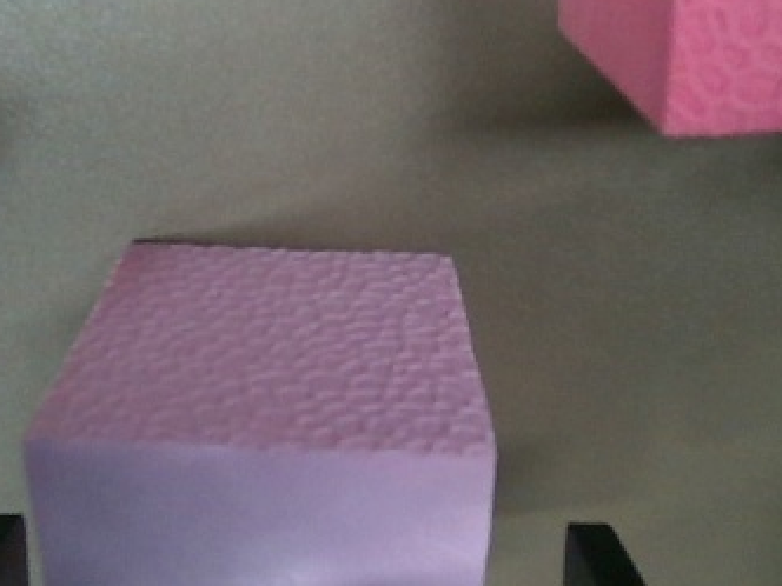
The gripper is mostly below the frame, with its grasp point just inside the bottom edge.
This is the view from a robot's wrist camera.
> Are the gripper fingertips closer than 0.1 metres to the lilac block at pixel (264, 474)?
yes
